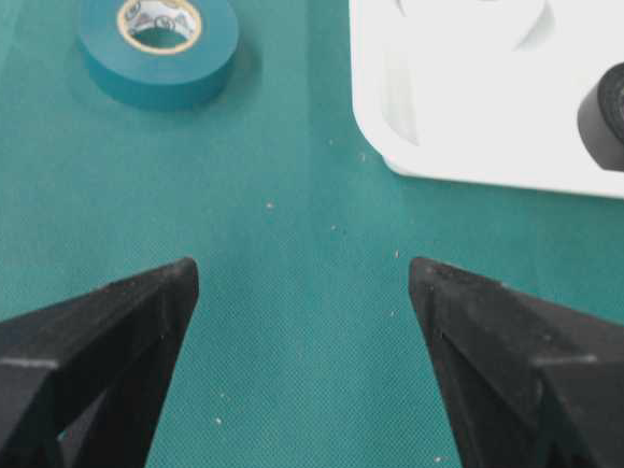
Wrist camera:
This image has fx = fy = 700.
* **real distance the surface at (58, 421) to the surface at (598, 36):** 38.6 cm
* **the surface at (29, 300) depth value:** 26.3 cm
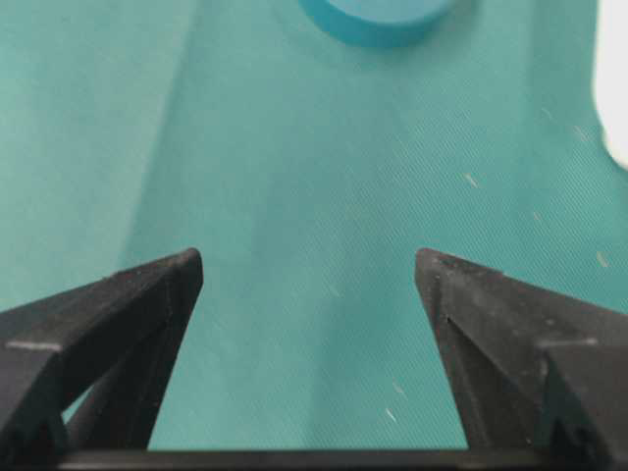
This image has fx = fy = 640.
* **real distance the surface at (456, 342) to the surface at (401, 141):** 13.8 cm
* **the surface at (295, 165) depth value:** 24.6 cm
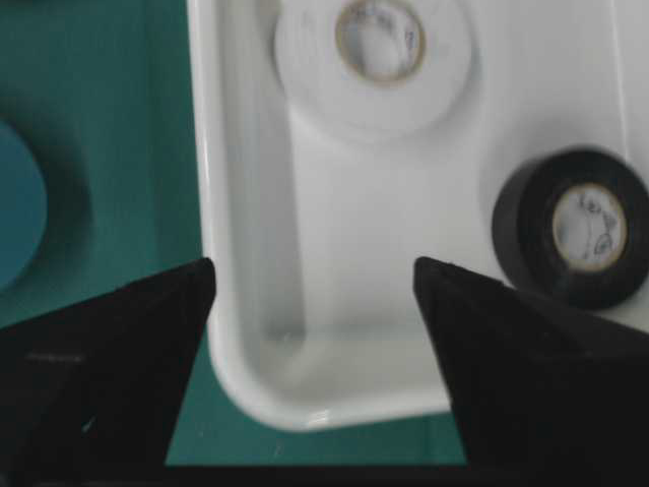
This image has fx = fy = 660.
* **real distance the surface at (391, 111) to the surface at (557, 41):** 9.9 cm
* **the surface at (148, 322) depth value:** 11.3 cm
